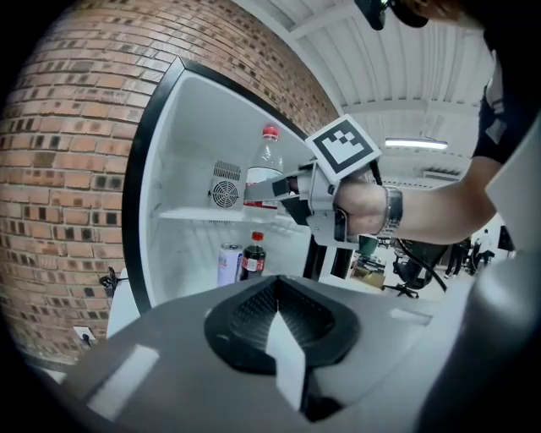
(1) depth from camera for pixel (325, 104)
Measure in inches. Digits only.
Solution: 43.7
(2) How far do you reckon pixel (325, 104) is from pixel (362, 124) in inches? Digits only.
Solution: 61.7
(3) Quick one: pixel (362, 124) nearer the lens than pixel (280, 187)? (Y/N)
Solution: N
